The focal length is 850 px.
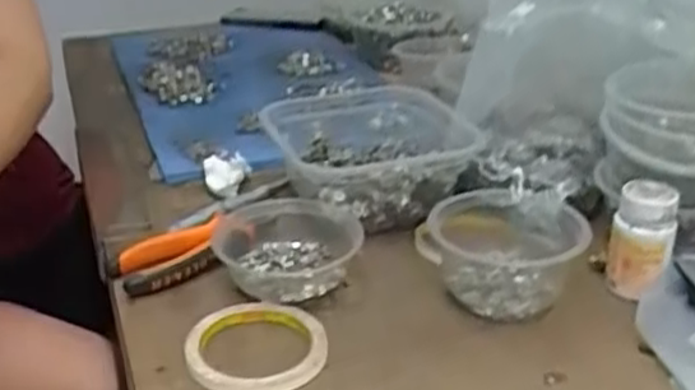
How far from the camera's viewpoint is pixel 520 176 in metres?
0.743

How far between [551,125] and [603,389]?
0.309 m

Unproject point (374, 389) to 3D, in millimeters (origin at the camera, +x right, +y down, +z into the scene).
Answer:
(17, 126, 547)

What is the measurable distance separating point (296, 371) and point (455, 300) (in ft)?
0.459

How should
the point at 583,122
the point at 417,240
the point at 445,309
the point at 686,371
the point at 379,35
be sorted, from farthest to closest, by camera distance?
the point at 379,35 → the point at 583,122 → the point at 417,240 → the point at 445,309 → the point at 686,371

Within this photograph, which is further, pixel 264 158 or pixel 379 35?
pixel 379 35

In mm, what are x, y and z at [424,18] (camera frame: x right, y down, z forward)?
(101, -233, 1127)

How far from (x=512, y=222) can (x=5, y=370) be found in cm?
47.2

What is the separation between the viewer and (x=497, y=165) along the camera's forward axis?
756 millimetres

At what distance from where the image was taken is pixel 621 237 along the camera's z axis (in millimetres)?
635

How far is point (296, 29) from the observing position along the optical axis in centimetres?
128.8

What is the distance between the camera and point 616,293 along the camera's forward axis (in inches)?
25.11

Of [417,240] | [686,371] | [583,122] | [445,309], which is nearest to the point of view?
[686,371]

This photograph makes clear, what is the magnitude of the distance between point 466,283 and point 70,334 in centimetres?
38.9

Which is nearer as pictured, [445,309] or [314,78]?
[445,309]

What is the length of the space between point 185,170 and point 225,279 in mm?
199

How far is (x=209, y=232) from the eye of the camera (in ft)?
2.295

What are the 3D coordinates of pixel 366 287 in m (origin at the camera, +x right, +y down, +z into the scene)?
(0.015, 0.072, 0.659)

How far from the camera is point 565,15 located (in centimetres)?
75.7

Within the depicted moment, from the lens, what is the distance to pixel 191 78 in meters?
1.027

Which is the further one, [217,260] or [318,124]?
[318,124]

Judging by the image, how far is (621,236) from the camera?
0.635 metres

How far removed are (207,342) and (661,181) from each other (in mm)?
356
